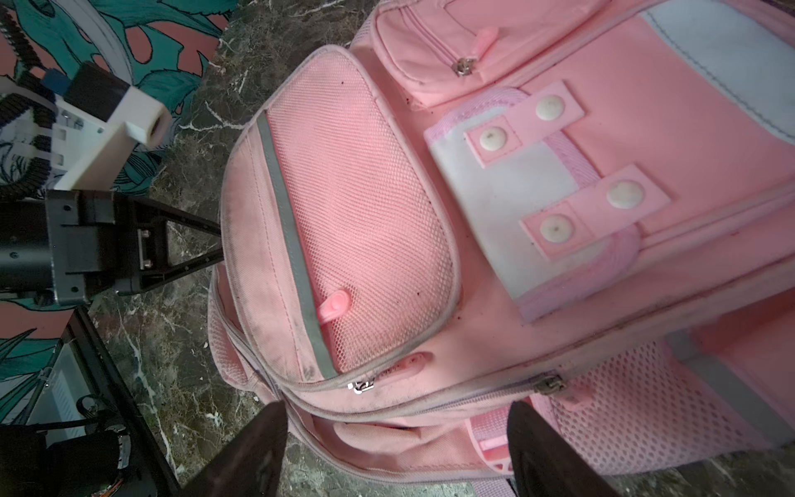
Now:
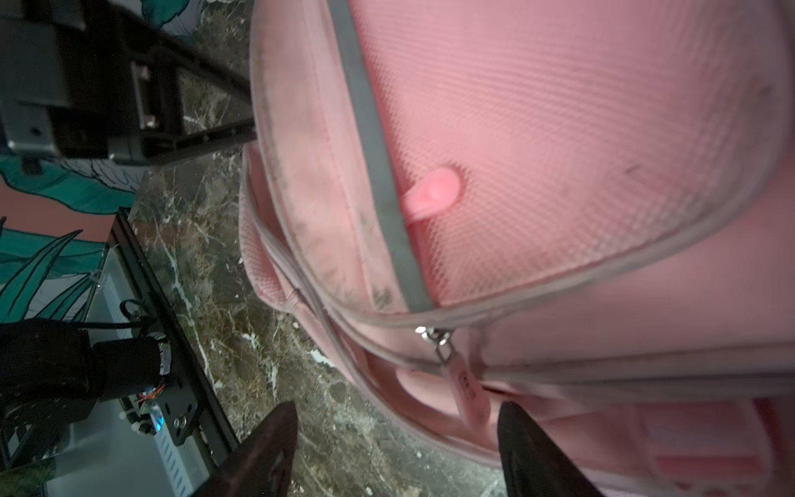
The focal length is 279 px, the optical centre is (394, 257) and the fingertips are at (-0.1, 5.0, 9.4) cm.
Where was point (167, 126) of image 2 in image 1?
[158, 263]
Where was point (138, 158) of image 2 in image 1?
[136, 289]
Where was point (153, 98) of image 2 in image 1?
[149, 247]
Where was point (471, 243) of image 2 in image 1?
[356, 333]
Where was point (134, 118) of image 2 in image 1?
[137, 264]
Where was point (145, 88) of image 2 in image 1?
[145, 242]
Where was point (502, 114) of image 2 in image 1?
[370, 259]
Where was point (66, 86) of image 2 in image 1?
[99, 258]
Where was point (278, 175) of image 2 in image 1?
[240, 295]
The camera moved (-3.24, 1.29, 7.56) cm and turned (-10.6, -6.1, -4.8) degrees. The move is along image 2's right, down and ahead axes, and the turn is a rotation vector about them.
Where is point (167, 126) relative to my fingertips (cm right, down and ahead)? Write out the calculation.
Same point in image 1: (158, 263)
Lens distortion: small, but non-square pixels can throw off triangulation
Estimated depth: about 14.7 cm
Right of the camera: about -12.0 cm
Down from the camera: about -6.5 cm
Offset = (right, down, depth) - fingertips = (-12.0, -6.5, 14.7) - (-0.1, 5.0, 9.4) = (-11.9, -11.5, 5.3) cm
Is that point where the fingertips would close? no
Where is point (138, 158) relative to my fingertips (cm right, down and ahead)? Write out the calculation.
Same point in image 1: (136, 289)
Lens distortion: small, but non-square pixels can throw off triangulation
Estimated depth: about 14.1 cm
Right of the camera: about -13.0 cm
Down from the camera: about -4.8 cm
Offset = (right, down, depth) - fingertips = (-13.0, -4.8, 14.1) - (-0.1, 5.0, 9.4) = (-12.9, -9.8, 4.7) cm
Is that point where the fingertips would close? no
